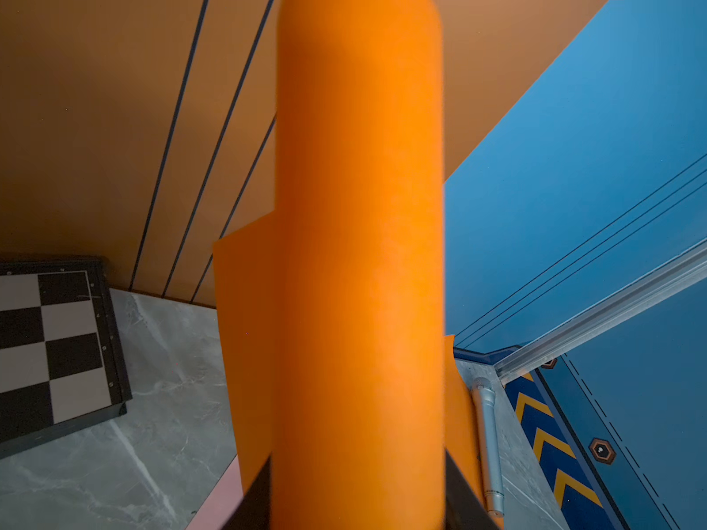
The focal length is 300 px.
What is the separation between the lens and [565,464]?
670 mm

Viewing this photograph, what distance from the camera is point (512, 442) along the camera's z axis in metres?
0.639

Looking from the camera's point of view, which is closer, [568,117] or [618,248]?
[568,117]

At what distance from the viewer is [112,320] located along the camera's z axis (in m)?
0.310

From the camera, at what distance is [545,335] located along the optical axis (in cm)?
74.1

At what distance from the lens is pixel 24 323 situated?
0.270 meters

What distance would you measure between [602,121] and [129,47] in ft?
1.528

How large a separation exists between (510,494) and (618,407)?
0.308 metres

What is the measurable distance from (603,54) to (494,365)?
0.730 m

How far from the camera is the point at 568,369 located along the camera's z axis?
0.713 m

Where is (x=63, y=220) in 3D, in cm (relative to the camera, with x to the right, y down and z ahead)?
(-29.4, -4.2, 30.7)

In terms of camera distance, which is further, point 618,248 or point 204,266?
point 618,248

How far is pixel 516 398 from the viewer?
79.2 cm

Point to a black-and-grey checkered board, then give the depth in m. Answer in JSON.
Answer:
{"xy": [24, 349], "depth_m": 0.260}

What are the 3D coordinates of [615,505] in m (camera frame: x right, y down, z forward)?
(0.526, 0.449, 0.588)

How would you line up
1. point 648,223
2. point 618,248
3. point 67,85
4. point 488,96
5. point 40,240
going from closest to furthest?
point 67,85 → point 488,96 → point 40,240 → point 648,223 → point 618,248

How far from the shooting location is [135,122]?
25.5 cm

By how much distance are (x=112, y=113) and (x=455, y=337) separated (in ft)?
2.166
